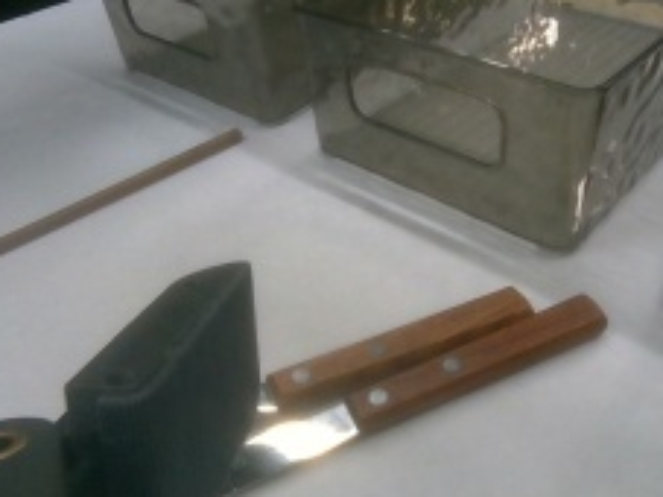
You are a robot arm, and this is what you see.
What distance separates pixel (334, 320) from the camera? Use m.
0.248 metres

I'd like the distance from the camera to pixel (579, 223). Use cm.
24.9 centimetres

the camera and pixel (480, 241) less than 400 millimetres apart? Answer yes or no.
Yes

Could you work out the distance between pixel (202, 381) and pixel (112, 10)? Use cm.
39.3 centimetres

